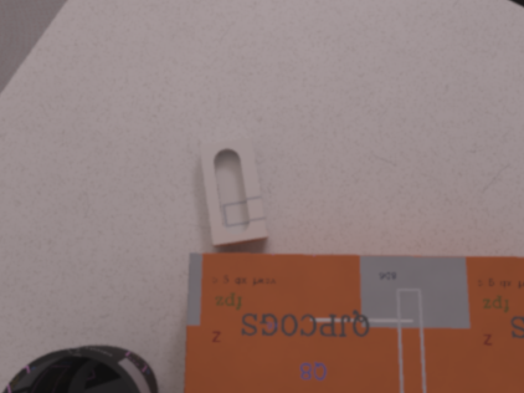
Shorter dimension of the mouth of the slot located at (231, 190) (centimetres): 2.0
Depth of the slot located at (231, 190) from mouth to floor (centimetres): 1.0
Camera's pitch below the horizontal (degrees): 79
